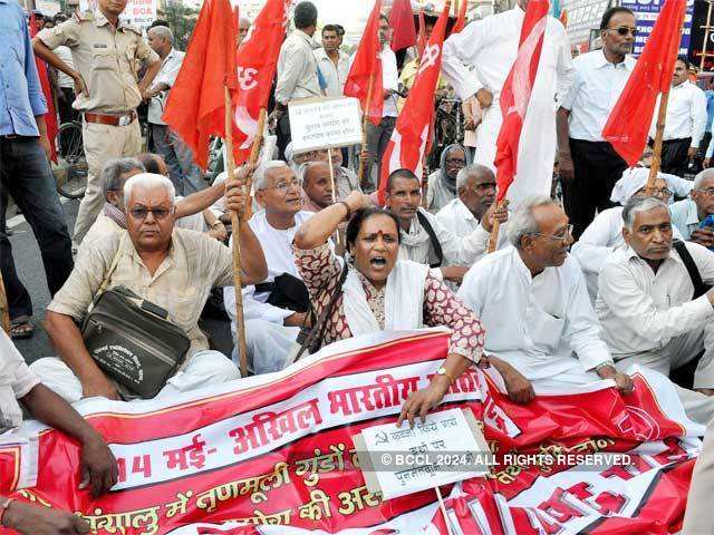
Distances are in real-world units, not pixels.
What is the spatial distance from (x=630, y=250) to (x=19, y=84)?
377 cm

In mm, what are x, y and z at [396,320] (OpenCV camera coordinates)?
(169, 227, 3320)

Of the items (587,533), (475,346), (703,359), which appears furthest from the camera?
(703,359)

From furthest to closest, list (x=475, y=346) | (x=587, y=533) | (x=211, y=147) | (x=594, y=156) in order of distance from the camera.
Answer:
(x=211, y=147)
(x=594, y=156)
(x=475, y=346)
(x=587, y=533)

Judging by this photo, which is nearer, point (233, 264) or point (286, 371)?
point (286, 371)

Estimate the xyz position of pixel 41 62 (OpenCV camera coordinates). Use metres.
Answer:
(-3.05, -1.98, 7.51)

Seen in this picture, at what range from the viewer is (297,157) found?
6496 millimetres

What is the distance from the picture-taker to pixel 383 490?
281 cm

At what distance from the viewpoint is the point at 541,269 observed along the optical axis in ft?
12.5

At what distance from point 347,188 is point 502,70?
1.47 metres

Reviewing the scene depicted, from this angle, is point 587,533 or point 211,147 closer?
point 587,533

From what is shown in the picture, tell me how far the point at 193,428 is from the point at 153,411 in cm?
19

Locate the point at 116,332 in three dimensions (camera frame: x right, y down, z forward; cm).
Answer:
(-103, 28, 332)

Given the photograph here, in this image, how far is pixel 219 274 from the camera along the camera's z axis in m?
3.82

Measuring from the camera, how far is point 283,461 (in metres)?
2.91

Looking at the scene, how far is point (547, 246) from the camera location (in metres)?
3.71

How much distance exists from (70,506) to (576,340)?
2420mm

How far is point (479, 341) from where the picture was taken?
3.20 meters

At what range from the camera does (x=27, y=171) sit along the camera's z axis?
4.88 meters

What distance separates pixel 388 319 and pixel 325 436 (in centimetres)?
60

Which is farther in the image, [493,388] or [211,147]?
[211,147]

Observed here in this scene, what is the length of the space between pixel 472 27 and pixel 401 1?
2133 millimetres

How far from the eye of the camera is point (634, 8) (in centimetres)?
1255
